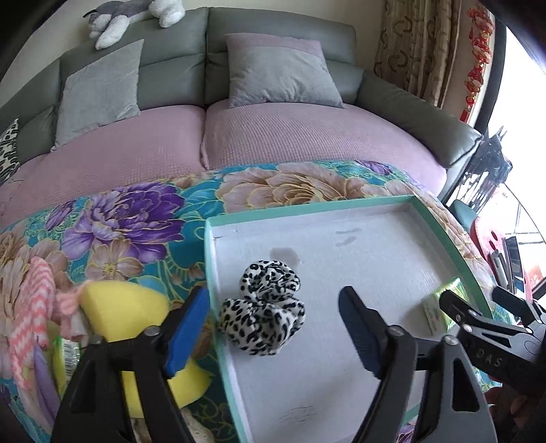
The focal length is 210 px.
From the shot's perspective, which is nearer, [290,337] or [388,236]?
[290,337]

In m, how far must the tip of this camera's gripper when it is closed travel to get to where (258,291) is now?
0.028

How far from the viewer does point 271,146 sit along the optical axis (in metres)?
0.396

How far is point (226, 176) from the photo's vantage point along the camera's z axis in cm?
29.8

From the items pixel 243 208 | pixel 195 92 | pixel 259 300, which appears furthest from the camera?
pixel 195 92

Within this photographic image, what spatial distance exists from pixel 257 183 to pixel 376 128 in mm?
499

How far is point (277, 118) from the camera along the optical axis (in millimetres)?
482

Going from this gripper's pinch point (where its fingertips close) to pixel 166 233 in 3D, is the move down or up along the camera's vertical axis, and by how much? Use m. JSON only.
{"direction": "up", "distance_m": 0.036}

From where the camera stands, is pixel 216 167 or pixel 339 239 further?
pixel 216 167

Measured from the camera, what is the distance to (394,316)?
17.1 centimetres

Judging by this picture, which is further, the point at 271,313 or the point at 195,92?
the point at 195,92

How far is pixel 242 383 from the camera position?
0.132m

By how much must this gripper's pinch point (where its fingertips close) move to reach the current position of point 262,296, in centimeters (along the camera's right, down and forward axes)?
(-0.7, 1.2, 2.5)

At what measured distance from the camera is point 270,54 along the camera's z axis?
1.705ft

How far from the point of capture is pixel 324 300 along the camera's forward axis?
18.3cm

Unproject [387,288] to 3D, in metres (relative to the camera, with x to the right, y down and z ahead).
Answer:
(0.121, 0.056, 0.192)

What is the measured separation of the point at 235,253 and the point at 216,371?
0.117 metres

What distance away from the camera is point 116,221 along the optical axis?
0.735 ft

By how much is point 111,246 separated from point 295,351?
23.2 centimetres

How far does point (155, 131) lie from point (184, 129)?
0.075m

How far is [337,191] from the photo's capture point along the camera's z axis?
0.963 ft

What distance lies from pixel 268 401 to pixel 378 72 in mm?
1738

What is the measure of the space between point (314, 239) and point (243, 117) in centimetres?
42.3

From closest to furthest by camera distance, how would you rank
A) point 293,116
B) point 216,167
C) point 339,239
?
1. point 339,239
2. point 216,167
3. point 293,116

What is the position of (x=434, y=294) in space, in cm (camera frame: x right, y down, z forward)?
(16.1, 6.0, 15.7)

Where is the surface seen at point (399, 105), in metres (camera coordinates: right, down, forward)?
(0.554, -0.564, 0.658)

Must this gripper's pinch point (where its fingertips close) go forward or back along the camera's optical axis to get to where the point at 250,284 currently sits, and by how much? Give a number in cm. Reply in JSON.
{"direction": "forward", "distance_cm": 2.7}
